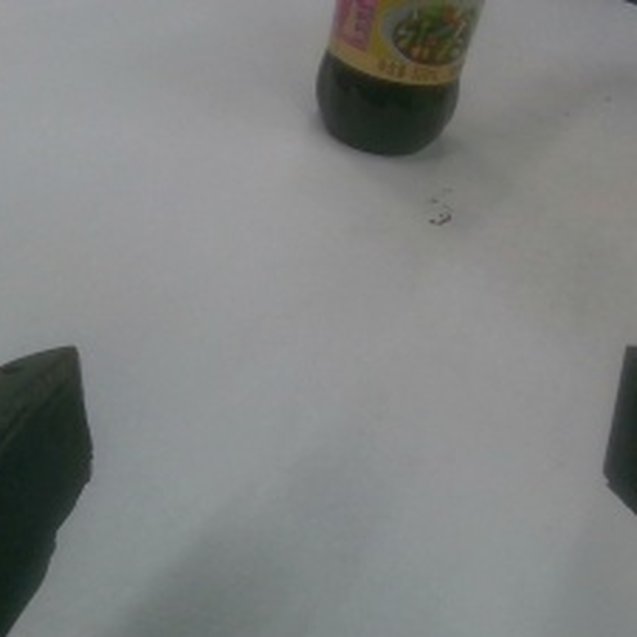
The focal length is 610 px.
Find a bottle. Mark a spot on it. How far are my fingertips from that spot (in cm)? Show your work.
Where the fingertips would meet: at (339, 379), depth ~ 11.4 cm
Bottle: at (393, 60), depth ~ 24.7 cm
Ahead = object depth - fingertip depth = 24.7 - 11.4 = 13.3 cm
Right of the fingertips ~ 3.3 cm
Down from the fingertips ~ -12.0 cm
Distance = sqrt(ahead**2 + right**2 + down**2) = sqrt(13.3**2 + 3.3**2 + (-12.0)**2) = 18.2 cm
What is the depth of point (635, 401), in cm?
8.7
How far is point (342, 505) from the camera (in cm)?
15.8
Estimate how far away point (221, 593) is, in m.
0.138
